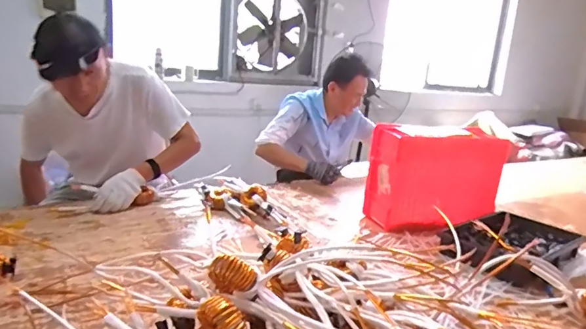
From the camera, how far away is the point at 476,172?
1255mm

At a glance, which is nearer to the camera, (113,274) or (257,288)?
(257,288)

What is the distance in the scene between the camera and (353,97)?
5.665 ft

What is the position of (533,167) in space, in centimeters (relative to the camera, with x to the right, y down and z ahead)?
(125.0, 1.5, 225.6)

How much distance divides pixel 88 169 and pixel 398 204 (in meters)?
0.981

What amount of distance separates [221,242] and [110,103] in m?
0.512

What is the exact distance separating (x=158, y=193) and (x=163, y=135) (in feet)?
0.635

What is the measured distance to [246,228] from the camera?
1.189 m

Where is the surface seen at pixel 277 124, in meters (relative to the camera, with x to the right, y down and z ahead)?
(-0.060, -0.153, 1.683)

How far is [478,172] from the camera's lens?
125.6cm

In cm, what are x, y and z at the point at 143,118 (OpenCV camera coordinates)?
(-45.4, -13.8, 131.8)

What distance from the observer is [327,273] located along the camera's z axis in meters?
0.676

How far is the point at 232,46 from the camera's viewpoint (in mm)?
2866

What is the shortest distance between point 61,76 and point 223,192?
0.542 m

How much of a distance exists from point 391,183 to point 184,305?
732 millimetres

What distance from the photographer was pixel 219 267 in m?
0.629

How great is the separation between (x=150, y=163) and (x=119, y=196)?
13.8 cm

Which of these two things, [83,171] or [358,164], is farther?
[358,164]

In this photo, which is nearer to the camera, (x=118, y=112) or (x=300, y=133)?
(x=118, y=112)

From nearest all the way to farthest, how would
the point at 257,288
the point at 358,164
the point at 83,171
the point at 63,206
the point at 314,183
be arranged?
the point at 257,288 → the point at 63,206 → the point at 83,171 → the point at 314,183 → the point at 358,164

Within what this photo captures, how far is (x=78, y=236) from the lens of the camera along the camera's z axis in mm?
1042

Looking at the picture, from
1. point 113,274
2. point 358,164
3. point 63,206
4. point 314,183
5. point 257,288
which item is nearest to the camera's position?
point 257,288

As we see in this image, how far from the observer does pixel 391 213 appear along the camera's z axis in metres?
1.220
